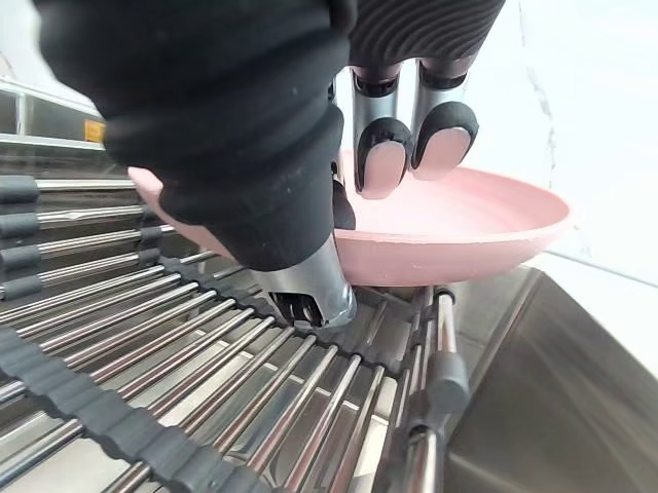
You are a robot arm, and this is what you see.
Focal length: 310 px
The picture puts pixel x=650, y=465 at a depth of 137 mm.
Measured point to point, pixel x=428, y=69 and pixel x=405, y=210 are 147 mm apart.
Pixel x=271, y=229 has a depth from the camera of 62 mm.
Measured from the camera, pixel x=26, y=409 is 125 mm away.
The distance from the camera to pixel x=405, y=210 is 241 mm.
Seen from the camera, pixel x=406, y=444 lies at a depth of 80 mm.
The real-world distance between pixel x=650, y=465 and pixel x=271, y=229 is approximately 205 mm.
